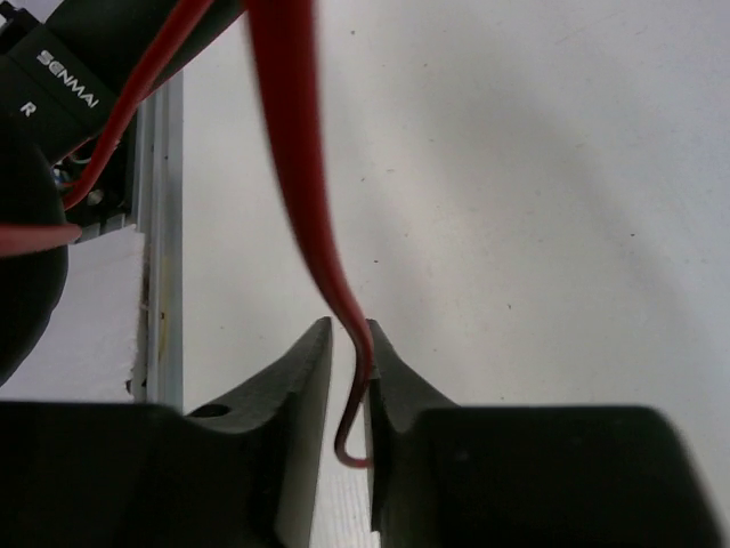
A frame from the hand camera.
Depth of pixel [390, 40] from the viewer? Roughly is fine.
46 centimetres.
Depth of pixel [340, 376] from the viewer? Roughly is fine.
32 centimetres.
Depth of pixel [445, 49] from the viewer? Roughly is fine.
43 centimetres.
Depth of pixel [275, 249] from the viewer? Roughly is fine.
38 centimetres.
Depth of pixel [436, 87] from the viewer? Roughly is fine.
41 centimetres.
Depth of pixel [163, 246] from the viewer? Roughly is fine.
42 centimetres.
